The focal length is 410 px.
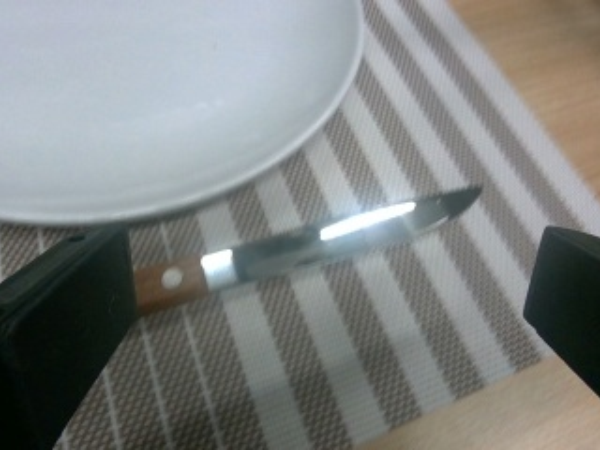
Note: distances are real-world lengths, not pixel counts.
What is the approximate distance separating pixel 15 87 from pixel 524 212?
0.656 ft

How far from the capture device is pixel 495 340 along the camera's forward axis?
13.1 cm

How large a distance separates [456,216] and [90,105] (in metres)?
0.144

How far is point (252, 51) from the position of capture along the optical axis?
0.174 m

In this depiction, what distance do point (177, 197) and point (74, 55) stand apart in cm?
9.4

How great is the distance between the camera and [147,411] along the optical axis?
11.2 cm

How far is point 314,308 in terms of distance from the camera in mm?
129

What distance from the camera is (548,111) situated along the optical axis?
18.0 centimetres

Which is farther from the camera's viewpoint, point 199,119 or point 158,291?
point 199,119

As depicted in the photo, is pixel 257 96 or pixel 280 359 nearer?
pixel 280 359

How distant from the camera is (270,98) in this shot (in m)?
0.161

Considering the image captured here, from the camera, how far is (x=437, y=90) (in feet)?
0.584

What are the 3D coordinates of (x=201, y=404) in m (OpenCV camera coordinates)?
(-0.028, 0.051, 0.114)

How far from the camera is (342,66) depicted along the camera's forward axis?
15.6cm

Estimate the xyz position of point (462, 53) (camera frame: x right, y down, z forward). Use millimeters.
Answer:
(76, -80, 191)

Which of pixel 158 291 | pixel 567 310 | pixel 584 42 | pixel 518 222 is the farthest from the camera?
pixel 584 42

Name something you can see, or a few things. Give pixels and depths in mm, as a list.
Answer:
- plate [83, 104]: 154 mm
- mat [419, 310]: 133 mm
- knife [317, 240]: 135 mm

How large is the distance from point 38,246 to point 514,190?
171mm
